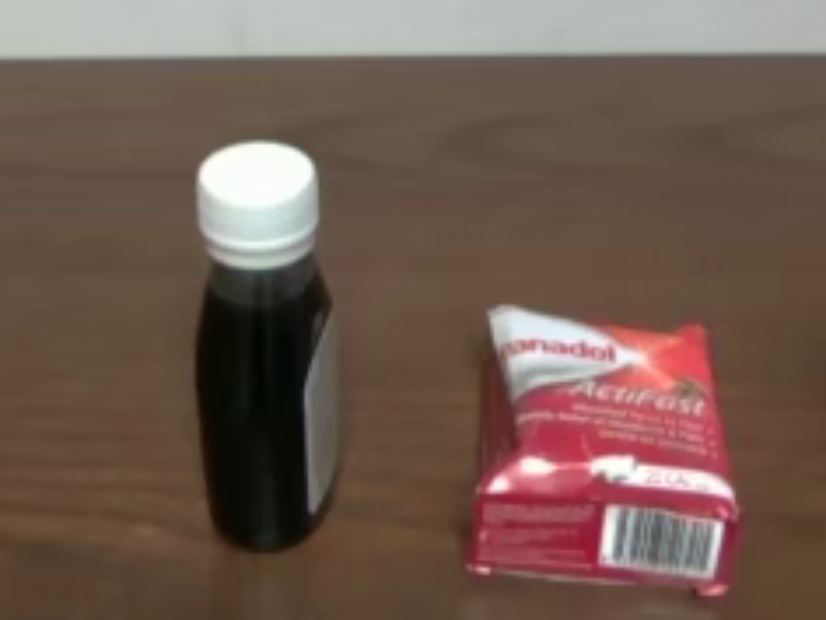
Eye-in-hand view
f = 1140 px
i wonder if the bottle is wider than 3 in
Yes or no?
No

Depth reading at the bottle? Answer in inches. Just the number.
11.5

